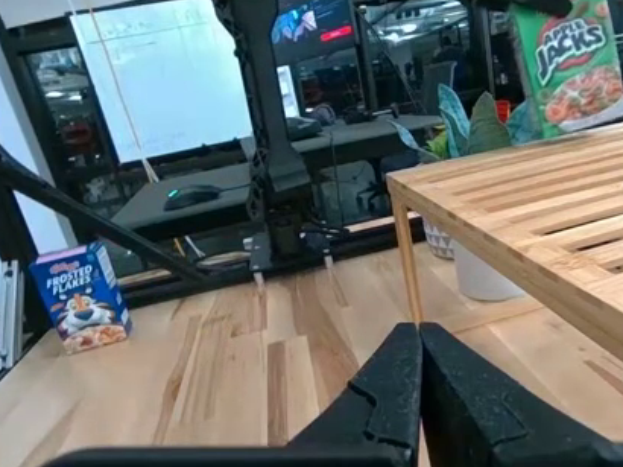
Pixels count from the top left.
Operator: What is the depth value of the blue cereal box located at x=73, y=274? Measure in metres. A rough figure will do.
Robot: Roughly 0.58 m from the viewpoint.
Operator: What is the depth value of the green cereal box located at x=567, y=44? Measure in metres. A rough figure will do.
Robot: Roughly 0.42 m from the viewpoint.
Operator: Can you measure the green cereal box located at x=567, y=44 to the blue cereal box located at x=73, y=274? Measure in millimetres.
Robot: 585 mm or so.
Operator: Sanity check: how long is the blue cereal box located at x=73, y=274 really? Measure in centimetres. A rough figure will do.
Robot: About 12 cm.
